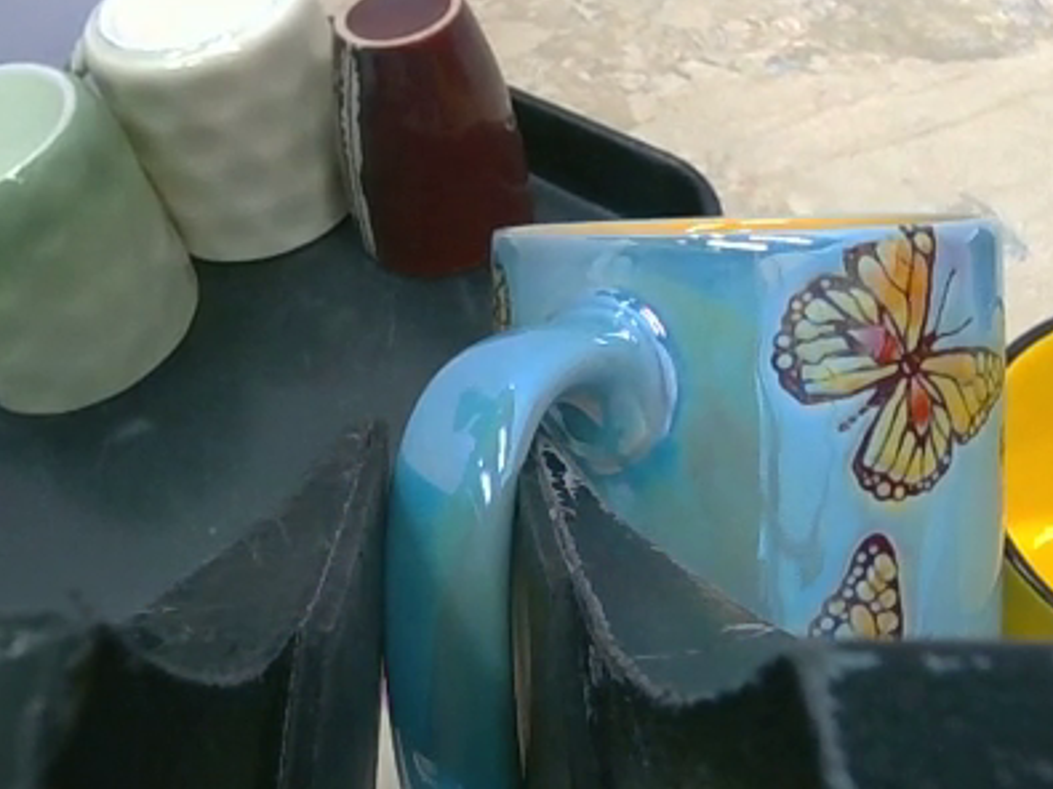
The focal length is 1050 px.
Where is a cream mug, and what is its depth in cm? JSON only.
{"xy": [222, 91], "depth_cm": 34.1}
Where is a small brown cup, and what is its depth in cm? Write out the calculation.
Location: (425, 123)
Edge pixels: (342, 143), (512, 111)
Size in pixels = √((512 - 342)² + (143 - 111)²) = 173 px
True size ≈ 5.7 cm
Depth = focal length × true size / size in pixels = 1050 × 5.7 / 173 = 34.6 cm
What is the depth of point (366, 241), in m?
0.376
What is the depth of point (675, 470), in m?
0.142
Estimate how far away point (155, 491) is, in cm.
32.7
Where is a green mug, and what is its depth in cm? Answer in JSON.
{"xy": [22, 238], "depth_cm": 30.7}
